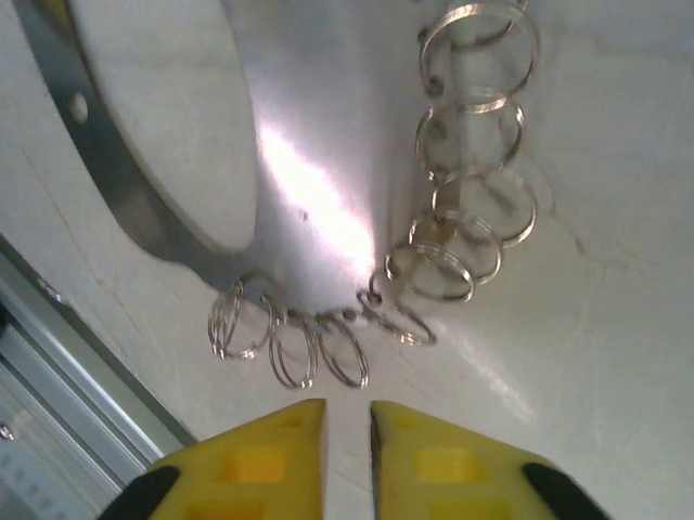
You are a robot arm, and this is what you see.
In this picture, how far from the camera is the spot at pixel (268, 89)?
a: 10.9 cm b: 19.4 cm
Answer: a
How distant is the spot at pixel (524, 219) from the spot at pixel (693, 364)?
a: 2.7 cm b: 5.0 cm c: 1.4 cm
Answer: b
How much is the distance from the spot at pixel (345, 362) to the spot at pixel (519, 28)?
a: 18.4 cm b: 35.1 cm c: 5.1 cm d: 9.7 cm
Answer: d
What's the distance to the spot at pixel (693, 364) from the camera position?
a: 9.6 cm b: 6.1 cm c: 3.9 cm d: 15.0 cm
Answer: a
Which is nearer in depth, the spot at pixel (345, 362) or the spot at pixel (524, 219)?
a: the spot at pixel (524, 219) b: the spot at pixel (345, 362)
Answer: a
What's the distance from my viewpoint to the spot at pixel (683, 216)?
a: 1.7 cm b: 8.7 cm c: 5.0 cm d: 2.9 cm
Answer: b
